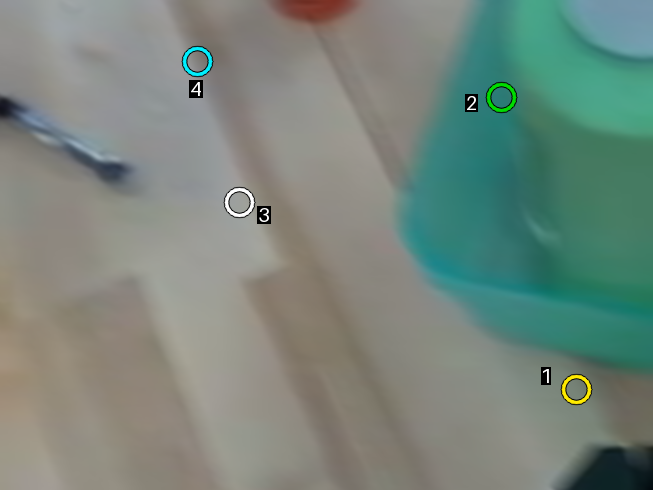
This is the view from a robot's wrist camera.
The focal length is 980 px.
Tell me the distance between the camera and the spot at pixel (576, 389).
286 mm.
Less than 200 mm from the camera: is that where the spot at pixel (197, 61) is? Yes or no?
No.
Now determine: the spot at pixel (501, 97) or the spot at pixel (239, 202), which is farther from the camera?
The spot at pixel (239, 202).
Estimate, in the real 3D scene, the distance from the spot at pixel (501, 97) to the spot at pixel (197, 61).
122 mm.
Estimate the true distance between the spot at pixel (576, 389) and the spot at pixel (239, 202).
129 mm.
